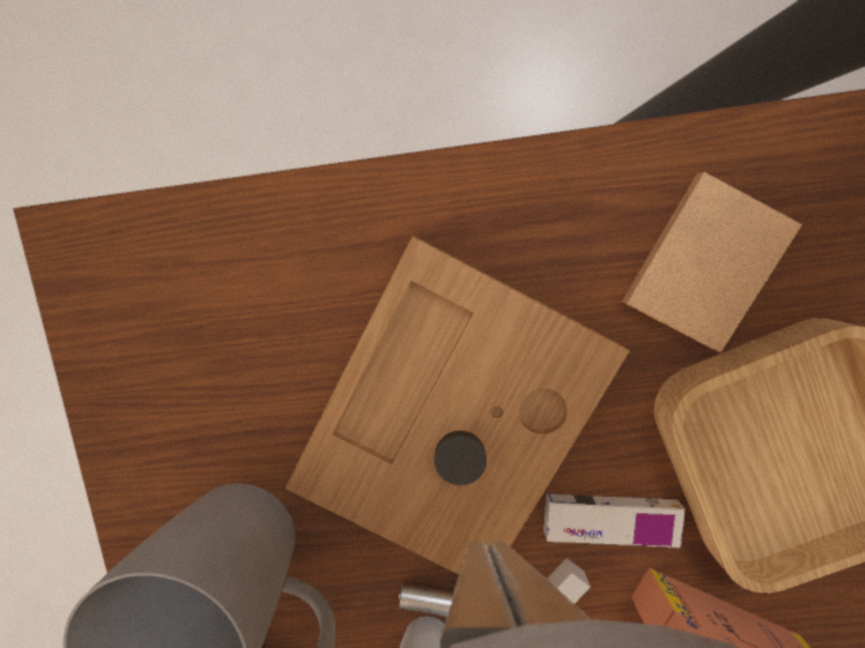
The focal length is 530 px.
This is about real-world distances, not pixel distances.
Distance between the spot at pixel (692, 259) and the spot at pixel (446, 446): 19.4 cm
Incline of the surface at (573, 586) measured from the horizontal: 1°
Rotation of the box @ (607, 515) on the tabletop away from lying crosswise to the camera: 2°
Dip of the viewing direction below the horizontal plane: 80°
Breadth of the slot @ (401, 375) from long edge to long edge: 4.5 cm
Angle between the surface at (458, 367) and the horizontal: 0°
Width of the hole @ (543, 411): 3.1 cm
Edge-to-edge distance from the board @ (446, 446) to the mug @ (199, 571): 1.9 cm
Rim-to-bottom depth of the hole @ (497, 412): 0.4 cm
